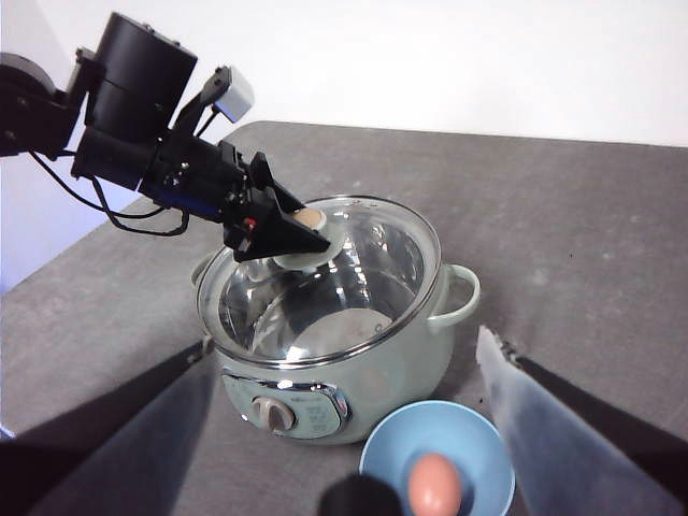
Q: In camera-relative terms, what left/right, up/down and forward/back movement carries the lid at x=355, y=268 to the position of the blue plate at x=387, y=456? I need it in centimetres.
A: right by 3; down by 16; back by 12
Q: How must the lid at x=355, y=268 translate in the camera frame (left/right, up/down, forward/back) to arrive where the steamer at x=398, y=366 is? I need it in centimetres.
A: right by 4; down by 8; back by 13
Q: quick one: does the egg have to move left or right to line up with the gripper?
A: left
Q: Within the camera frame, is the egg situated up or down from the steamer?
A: down
